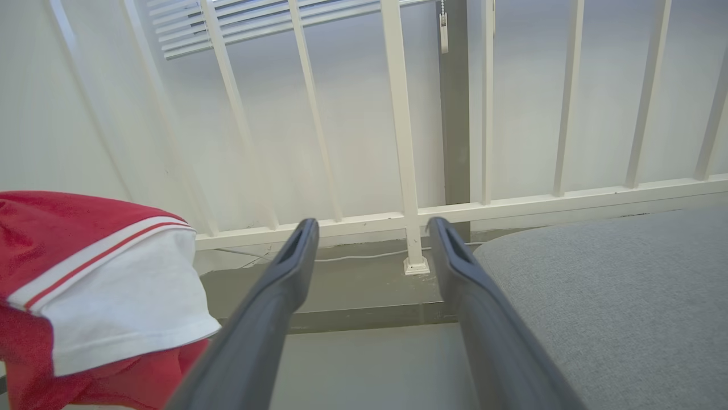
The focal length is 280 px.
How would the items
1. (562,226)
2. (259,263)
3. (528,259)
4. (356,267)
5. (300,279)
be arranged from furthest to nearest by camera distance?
(259,263) → (356,267) → (562,226) → (528,259) → (300,279)

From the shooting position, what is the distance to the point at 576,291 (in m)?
0.317

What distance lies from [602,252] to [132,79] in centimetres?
114.1

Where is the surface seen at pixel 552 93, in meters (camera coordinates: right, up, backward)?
(0.585, 0.340, -0.845)

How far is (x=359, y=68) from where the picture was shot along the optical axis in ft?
2.823

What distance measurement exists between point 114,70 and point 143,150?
0.739 feet

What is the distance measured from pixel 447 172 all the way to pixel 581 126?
0.454 metres

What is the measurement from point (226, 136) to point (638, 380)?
1106 millimetres

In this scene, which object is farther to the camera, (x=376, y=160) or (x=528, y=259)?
(x=376, y=160)

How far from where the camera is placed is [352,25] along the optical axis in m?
0.809

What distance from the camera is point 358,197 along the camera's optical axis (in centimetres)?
103.1

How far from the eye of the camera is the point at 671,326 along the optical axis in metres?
0.246

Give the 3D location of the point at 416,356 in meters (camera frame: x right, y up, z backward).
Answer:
(0.124, -0.364, -0.652)

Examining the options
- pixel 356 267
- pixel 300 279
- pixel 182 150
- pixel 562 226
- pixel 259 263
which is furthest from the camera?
pixel 259 263

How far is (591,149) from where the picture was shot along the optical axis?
914mm

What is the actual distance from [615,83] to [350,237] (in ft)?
3.287

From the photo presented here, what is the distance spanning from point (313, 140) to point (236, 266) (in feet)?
1.807

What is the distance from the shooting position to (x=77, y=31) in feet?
2.209

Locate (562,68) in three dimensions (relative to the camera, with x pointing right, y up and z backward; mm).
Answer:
(596, 403, -811)

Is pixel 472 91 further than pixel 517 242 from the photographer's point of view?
Yes

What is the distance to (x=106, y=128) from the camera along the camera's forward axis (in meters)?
0.735

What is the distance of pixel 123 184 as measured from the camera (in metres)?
0.798

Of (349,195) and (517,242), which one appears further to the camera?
(349,195)
